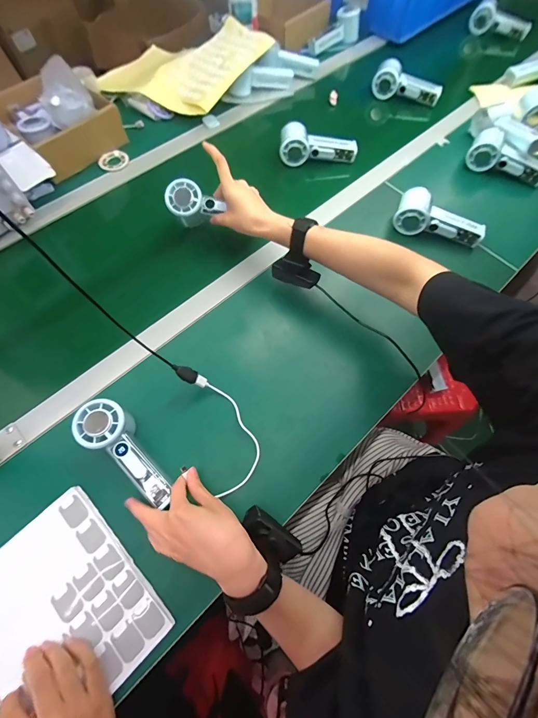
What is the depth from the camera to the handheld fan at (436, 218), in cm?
55.3
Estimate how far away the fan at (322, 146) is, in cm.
64.6
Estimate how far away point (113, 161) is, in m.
0.646
